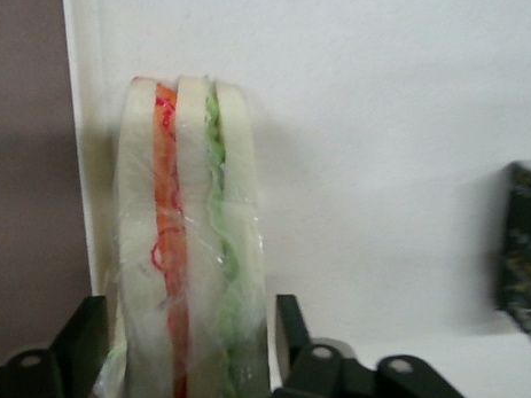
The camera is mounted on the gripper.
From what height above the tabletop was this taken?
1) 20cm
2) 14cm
1) 20cm
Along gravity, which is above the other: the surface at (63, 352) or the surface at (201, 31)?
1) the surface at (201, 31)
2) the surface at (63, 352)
2) the surface at (63, 352)
